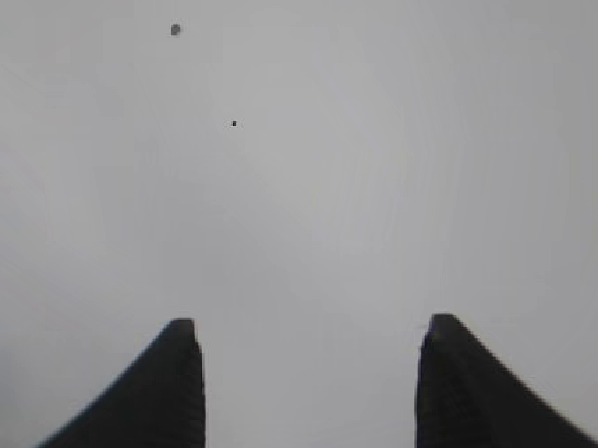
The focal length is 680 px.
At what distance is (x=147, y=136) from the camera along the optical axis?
36.0cm

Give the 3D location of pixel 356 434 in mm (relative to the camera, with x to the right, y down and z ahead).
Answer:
(31, 114, 379)

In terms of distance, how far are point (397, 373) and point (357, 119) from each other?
0.470 ft

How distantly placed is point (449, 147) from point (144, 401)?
1.075 ft

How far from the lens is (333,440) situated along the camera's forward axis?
0.376m

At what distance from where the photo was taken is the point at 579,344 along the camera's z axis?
40.5cm

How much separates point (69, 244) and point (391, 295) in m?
0.173

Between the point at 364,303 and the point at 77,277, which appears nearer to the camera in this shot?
the point at 77,277

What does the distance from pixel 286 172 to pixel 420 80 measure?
0.095 m

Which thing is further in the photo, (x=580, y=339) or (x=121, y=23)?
(x=580, y=339)

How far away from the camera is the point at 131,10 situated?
36.0cm

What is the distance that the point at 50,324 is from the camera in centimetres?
35.0

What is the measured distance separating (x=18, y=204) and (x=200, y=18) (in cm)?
13.4

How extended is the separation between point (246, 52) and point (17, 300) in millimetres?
173

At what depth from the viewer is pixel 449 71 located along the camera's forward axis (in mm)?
393

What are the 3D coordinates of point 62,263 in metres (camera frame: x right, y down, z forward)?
(-0.119, 0.019, 0.351)

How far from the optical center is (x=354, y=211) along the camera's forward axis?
1.249 feet

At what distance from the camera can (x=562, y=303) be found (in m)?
0.403

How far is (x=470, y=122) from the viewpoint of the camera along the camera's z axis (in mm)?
395

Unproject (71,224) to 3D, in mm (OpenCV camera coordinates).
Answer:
(-115, 0, 352)

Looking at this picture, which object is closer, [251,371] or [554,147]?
[251,371]
